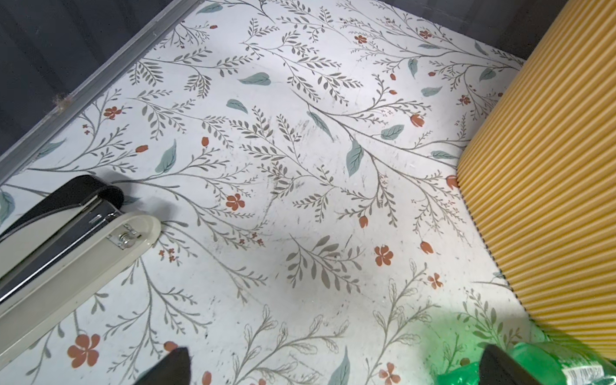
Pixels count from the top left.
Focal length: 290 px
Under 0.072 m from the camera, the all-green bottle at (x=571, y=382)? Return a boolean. false
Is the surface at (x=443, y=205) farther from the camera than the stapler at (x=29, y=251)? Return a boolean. true
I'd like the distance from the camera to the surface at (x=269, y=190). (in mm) ~255 mm
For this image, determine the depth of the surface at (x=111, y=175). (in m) ~0.250 m
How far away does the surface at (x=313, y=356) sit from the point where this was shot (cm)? ~19.8 cm
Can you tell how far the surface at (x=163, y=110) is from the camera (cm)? ~28.4 cm
